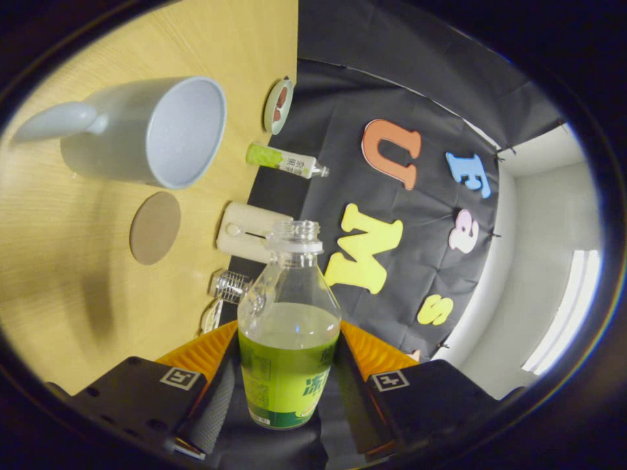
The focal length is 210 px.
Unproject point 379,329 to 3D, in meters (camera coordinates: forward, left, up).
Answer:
(0.906, -0.342, -0.532)

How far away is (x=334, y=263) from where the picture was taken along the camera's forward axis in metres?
0.819

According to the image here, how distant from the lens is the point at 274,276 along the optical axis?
11.6 cm

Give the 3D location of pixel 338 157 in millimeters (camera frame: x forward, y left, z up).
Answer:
(753, -102, 338)

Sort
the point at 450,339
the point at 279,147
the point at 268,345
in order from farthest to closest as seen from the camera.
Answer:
the point at 450,339
the point at 279,147
the point at 268,345

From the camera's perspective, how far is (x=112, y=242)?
13.8cm

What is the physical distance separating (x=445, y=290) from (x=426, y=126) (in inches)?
38.49

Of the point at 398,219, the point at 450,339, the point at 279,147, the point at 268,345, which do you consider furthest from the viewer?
the point at 450,339

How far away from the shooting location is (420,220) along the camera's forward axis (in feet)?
2.848

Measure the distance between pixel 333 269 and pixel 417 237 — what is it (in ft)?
1.398

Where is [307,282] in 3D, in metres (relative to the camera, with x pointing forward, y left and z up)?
(0.117, 0.003, -0.031)

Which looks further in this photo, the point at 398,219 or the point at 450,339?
the point at 450,339

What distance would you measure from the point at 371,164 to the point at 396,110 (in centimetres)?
37.4

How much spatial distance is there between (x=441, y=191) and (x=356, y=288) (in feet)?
2.189

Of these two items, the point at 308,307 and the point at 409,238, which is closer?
the point at 308,307

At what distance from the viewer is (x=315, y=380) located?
0.103 meters

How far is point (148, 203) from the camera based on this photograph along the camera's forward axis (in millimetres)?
184

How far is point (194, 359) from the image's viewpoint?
0.258 feet

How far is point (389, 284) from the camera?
89.7cm

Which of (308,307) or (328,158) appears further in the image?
(328,158)

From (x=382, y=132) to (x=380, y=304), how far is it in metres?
0.872

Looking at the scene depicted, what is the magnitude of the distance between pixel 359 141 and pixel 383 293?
0.755 m

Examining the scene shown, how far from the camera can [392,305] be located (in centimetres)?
90.9
